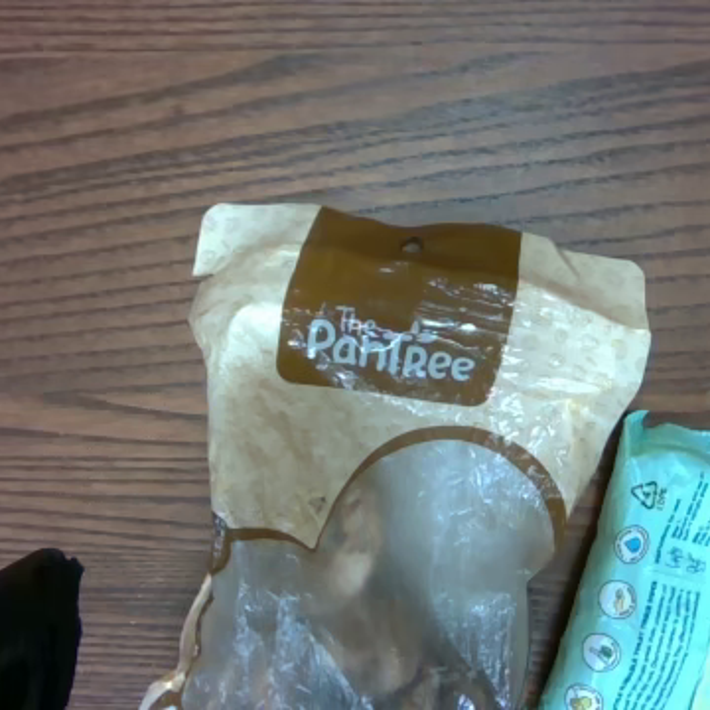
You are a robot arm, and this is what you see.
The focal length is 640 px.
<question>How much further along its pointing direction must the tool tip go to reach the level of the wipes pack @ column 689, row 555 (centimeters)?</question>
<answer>Something like 9.4 cm.</answer>
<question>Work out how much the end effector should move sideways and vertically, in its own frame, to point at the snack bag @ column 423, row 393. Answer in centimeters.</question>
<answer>It's 0.1 cm to the right and 2.6 cm down in the gripper's frame.</answer>
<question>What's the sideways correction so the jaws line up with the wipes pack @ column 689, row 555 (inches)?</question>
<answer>Should be 3.6 in to the right.</answer>
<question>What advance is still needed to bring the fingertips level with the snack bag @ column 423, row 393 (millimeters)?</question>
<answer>Approximately 110 mm.</answer>
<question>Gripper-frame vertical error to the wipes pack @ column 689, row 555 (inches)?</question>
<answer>You'd move 3.1 in down.</answer>
